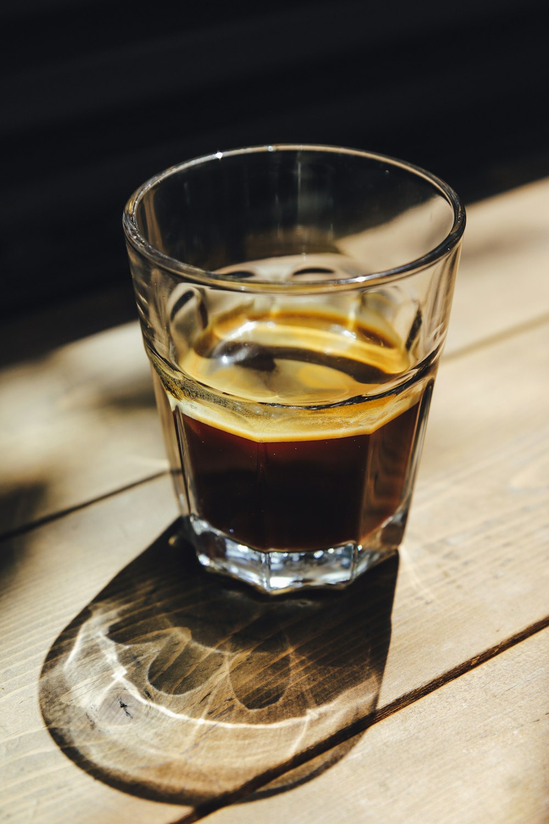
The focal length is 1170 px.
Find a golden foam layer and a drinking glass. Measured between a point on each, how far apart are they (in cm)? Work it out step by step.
Golden foam layer: at (291, 376), depth ≈ 29.6 cm
Drinking glass: at (295, 349), depth ≈ 31.0 cm
Difference in the image plane ≈ 0.7 cm
Depth difference = 31.0 − 29.6 = 1.4 cm
Straight-line distance = √(difference in the image plane² + depth difference²) = √(0.7² + 1.4²) = 1.6 cm
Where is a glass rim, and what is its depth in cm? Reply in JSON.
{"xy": [293, 287], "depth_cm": 23.7}
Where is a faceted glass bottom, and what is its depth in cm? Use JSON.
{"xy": [291, 562], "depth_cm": 28.6}
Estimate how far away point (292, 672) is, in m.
0.266
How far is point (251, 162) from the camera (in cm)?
30.5
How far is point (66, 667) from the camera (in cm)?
26.7
